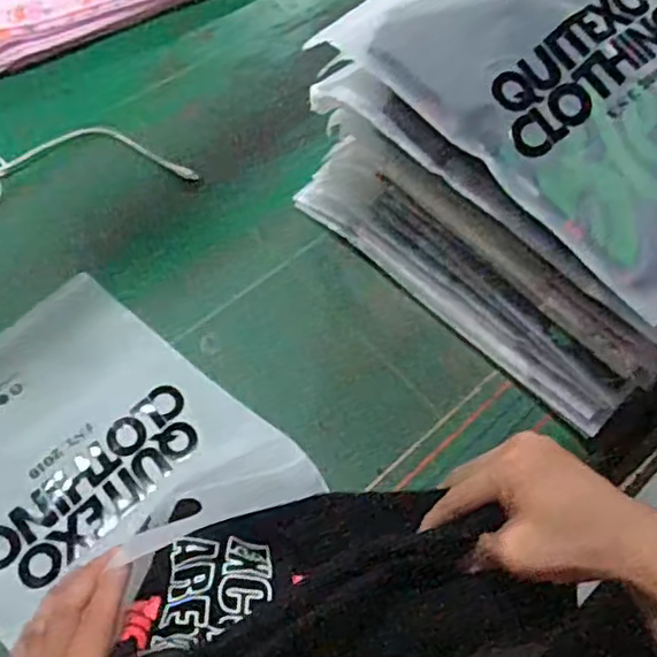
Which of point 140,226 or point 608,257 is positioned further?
point 140,226

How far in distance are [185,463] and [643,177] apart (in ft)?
1.357

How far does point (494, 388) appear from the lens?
650mm

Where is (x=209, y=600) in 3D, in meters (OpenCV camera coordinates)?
(-0.075, 0.174, 0.458)

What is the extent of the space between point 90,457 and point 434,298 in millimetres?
335

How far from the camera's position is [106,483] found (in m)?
0.591

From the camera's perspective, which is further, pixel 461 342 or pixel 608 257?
pixel 461 342

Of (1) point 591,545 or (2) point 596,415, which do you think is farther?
(2) point 596,415

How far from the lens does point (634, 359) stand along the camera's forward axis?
54.8 cm

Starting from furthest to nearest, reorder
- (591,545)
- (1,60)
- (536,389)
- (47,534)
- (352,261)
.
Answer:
(1,60) → (352,261) → (536,389) → (47,534) → (591,545)

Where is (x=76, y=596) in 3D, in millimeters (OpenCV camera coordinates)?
(-148, 158, 425)

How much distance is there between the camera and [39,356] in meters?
0.649

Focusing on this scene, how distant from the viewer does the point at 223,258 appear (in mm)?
736

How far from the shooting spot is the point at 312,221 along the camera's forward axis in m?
0.737

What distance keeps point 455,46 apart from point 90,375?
39.8cm

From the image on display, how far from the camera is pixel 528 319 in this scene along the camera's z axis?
0.609 metres

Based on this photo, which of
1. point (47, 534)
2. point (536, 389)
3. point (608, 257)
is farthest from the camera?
point (536, 389)

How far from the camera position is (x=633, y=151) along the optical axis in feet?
1.722

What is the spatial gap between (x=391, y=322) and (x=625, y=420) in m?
0.229

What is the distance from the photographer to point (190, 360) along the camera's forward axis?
663mm

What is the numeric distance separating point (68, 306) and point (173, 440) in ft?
0.541

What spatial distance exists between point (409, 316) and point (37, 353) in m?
0.336

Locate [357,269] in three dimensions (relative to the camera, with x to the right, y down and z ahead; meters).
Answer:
(0.029, -0.055, 0.718)
